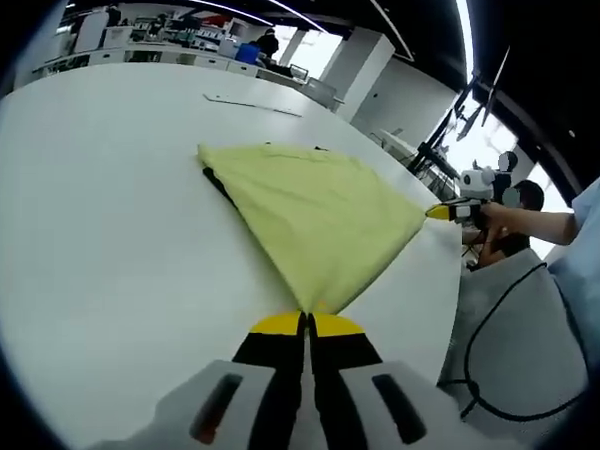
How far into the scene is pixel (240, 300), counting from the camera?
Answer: 12.2cm
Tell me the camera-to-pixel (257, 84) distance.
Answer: 72.3cm
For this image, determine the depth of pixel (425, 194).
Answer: 61.2cm
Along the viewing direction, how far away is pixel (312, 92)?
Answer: 253.0cm
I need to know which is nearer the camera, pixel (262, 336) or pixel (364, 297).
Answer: pixel (262, 336)
